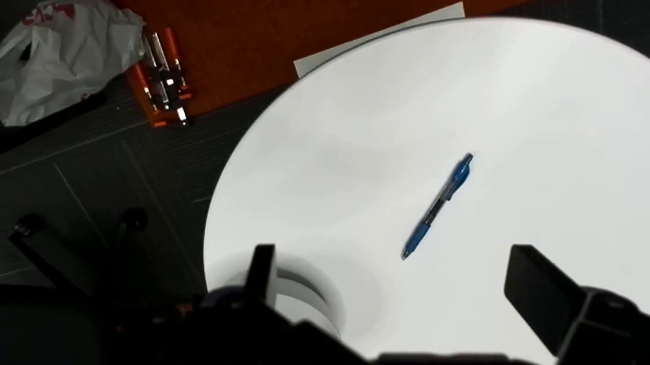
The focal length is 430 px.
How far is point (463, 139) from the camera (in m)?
0.424
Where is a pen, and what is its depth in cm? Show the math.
Position in the image: (460, 173)
Edges: (403, 260), (472, 155)
Size in the image = √((472 - 403)² + (260 - 155)²) = 126 px
Real size ≈ 13.5 cm
Depth = focal length × real size / size in the image = 430 × 13.5 / 126 = 46.1 cm
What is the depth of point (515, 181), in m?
0.437
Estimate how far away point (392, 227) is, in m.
0.474
